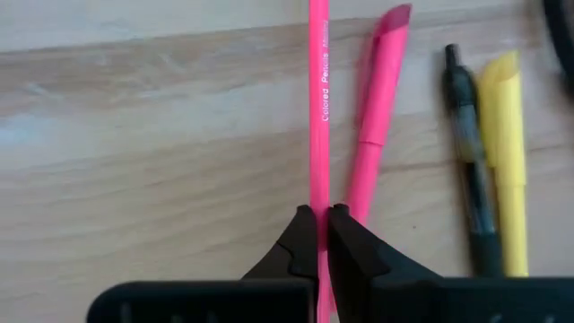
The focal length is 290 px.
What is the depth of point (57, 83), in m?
0.127
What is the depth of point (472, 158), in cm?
14.2
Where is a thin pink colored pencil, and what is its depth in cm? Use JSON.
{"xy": [318, 99], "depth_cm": 11.5}
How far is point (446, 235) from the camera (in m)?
0.144
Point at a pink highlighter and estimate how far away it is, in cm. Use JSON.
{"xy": [374, 126], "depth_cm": 13.4}
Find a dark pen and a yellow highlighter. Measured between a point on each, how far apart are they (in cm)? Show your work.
Dark pen: at (468, 153), depth ~ 14.2 cm
Yellow highlighter: at (507, 153), depth ~ 14.0 cm
Offset across the image ~ 1.8 cm
Depth offset = 14.2 - 14.0 = 0.2 cm
Straight-line distance = sqrt(offset across the image**2 + depth offset**2) = sqrt(1.8**2 + 0.2**2) = 1.8 cm
